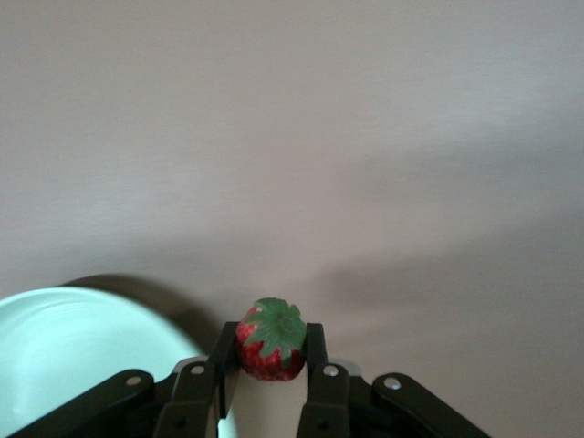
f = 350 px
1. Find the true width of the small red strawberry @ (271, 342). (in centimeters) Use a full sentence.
The small red strawberry @ (271, 342) has a width of 2.7 cm.
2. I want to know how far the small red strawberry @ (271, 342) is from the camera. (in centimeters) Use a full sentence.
The small red strawberry @ (271, 342) sits 13.3 cm from the camera.
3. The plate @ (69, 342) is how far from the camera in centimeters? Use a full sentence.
Looking through the camera, the plate @ (69, 342) is about 23.3 cm away.
